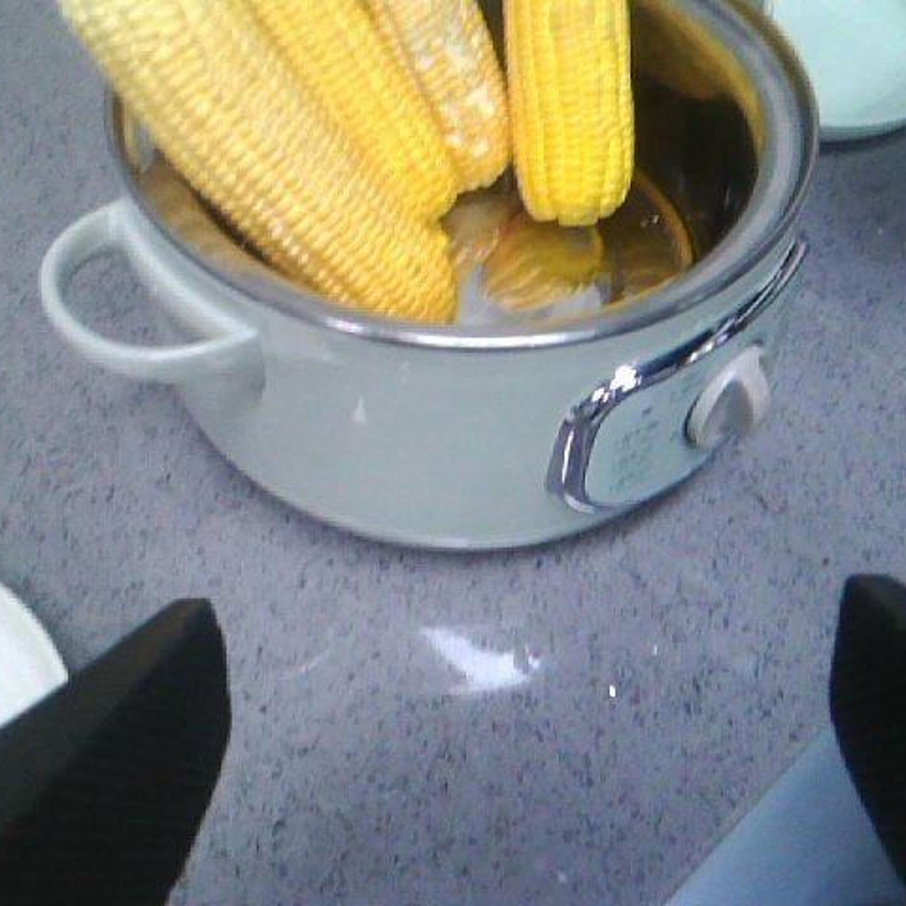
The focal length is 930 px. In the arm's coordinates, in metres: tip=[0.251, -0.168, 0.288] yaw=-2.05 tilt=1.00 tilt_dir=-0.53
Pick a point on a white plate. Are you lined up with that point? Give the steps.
White plate: pixel (2, 659)
Going straight down, the gripper lands at: (460, 905)
Error right in the picture ≈ -0.154 m
Error up in the picture ≈ 0.070 m
Picture right, in the arm's axes = (cos(yaw), sin(yaw)) = (cos(-2.05), sin(-2.05)) = (-0.461, -0.887)
Picture up, in the arm's axes = (-sin(yaw), cos(yaw)) = (0.887, -0.461)
Move = error right × picture right + error up × picture up = -0.154 × (-0.461, -0.887) + 0.070 × (0.887, -0.461) = (0.133, 0.104) m
New position = tip + move = (0.251, -0.168) + (0.133, 0.104) = (0.384, -0.064) m
Length of the move = √(0.133² + 0.104²) = 0.169 m
Lined up (within 0.02 m)? 0.169 ≥ 0.02, so no
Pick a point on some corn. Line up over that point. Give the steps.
Corn: pixel (569, 46)
Going straight down, the gripper lands at: (460, 905)
Error right in the picture ≈ 0.024 m
Error up in the picture ≈ 0.272 m
Picture right, in the arm's axes = (cos(yaw), sin(yaw)) = (cos(-2.05), sin(-2.05)) = (-0.461, -0.887)
Picture up, in the arm's axes = (-sin(yaw), cos(yaw)) = (0.887, -0.461)
Move = error right × picture right + error up × picture up = 0.024 × (-0.461, -0.887) + 0.272 × (0.887, -0.461) = (0.230, -0.147) m
New position = tip + move = (0.251, -0.168) + (0.230, -0.147) = (0.481, -0.315) m
Length of the move = √(0.230² + (-0.147)²) = 0.273 m
Lined up to begin with (within 0.02 m)? 0.273 ≥ 0.02, so no
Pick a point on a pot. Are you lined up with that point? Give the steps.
Pot: pixel (429, 435)
Going straight down, the gripper lands at: (460, 905)
Error right in the picture ≈ -0.018 m
Error up in the picture ≈ 0.113 m
Picture right, in the arm's axes = (cos(yaw), sin(yaw)) = (cos(-2.05), sin(-2.05)) = (-0.461, -0.887)
Picture up, in the arm's axes = (-sin(yaw), cos(yaw)) = (0.887, -0.461)
Move = error right × picture right + error up × picture up = -0.018 × (-0.461, -0.887) + 0.113 × (0.887, -0.461) = (0.109, -0.036) m
New position = tip + move = (0.251, -0.168) + (0.109, -0.036) = (0.360, -0.204) m
Length of the move = √(0.109² + (-0.036)²) = 0.115 m
Lined up (within 0.02 m)? 0.115 ≥ 0.02, so no
